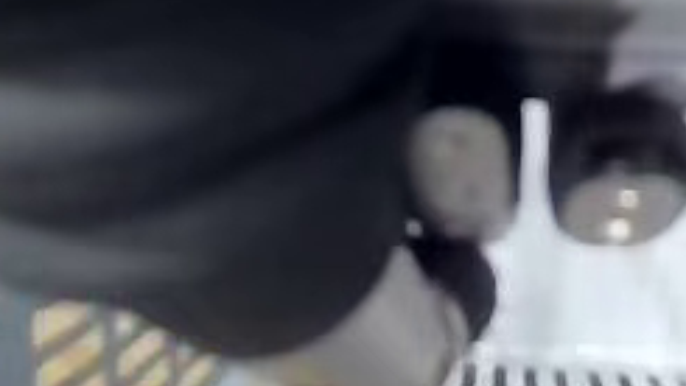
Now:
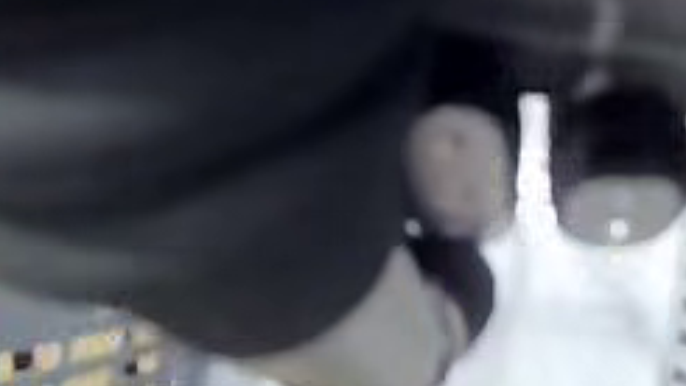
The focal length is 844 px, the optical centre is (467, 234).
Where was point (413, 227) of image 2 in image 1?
on the gripper
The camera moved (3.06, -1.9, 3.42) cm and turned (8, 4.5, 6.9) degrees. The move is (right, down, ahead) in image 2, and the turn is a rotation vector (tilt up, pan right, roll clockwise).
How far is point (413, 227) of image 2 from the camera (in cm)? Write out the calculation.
In image 1: it moves with the camera, so can't triangulate
Depth ≈ 10.3 cm
